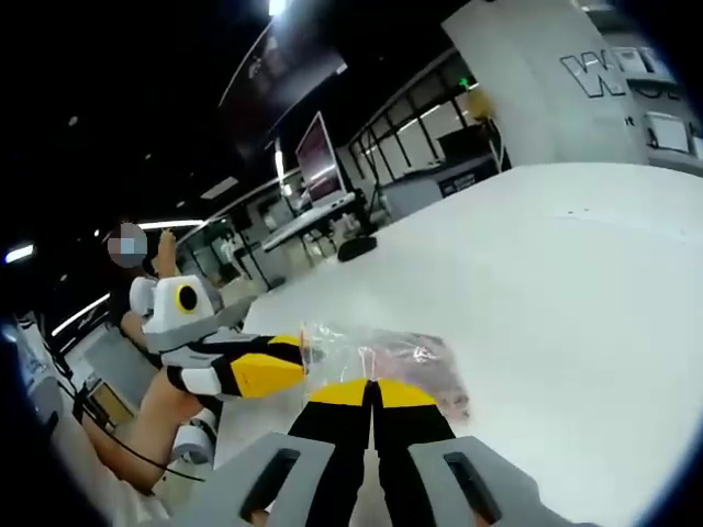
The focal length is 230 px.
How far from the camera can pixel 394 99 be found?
11.983 feet

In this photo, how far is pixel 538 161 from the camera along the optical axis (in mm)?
1720

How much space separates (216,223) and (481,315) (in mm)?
5880

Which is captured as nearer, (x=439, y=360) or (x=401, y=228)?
(x=439, y=360)

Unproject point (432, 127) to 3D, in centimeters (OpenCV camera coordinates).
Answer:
(123.4, -267.0, 352.1)

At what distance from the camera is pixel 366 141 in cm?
504.7

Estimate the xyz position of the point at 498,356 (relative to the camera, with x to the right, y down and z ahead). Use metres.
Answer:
(0.103, 0.064, 0.149)

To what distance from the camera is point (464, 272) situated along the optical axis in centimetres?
28.0

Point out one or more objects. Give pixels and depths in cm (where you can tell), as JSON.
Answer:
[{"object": "monitor", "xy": [313, 166], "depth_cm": 68.4}, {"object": "white table", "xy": [571, 275]}, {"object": "clear resealable bag", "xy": [391, 358]}]

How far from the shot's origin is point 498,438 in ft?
0.308

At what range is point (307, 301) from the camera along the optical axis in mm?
420

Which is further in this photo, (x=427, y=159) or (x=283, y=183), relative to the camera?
(x=283, y=183)

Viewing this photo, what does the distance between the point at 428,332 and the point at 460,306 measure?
45 millimetres

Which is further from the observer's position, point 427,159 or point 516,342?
point 427,159

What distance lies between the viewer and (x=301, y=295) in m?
0.462

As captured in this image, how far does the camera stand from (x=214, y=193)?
436.1 centimetres

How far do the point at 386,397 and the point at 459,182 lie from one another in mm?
2389

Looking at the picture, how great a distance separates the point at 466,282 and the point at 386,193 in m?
2.751
